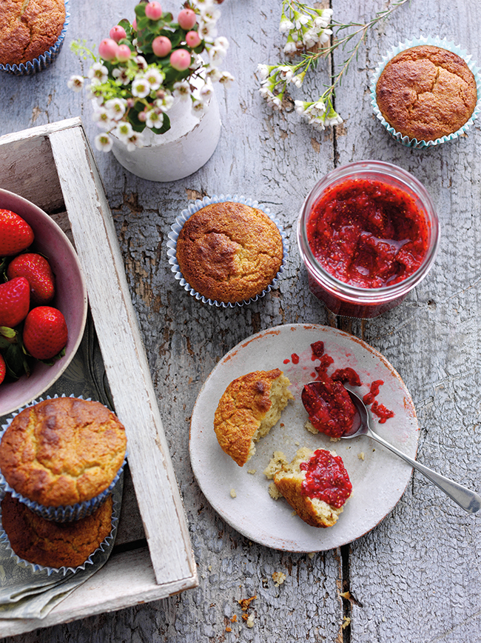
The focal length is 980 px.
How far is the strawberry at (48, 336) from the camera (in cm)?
56.4
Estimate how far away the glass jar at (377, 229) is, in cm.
60.1
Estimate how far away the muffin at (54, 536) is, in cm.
58.3
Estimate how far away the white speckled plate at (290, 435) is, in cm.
63.5
